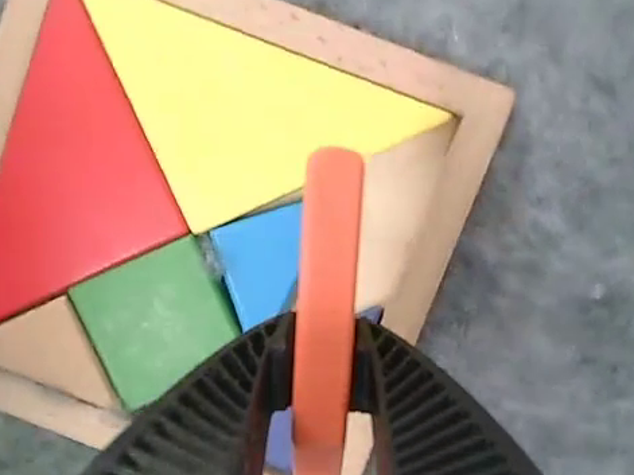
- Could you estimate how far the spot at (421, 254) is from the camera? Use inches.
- Somewhere near 5.9 inches.
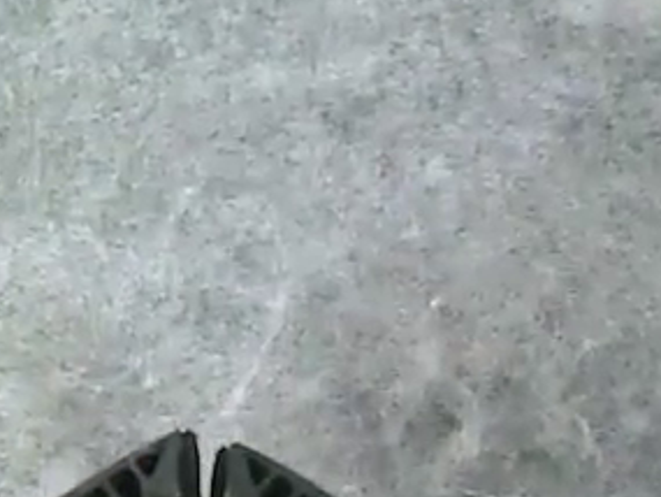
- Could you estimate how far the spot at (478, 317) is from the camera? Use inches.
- Somewhere near 7.5 inches.
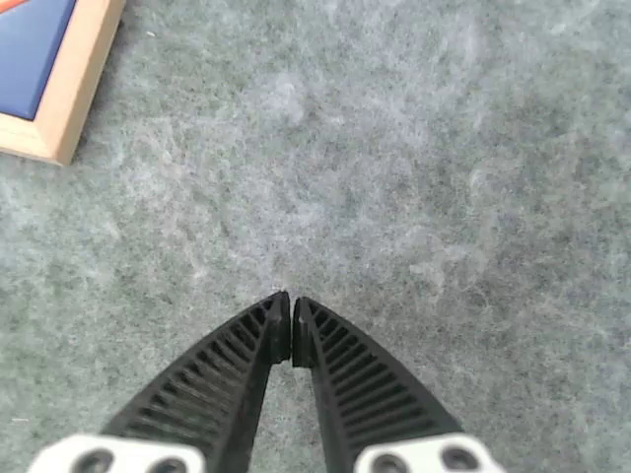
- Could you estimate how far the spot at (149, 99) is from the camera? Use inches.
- Somewhere near 5.6 inches.
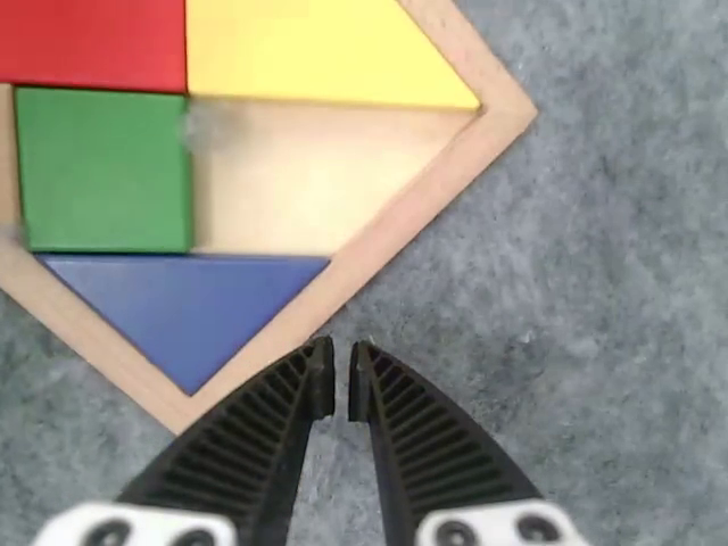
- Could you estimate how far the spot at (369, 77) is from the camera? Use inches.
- Somewhere near 4.9 inches.
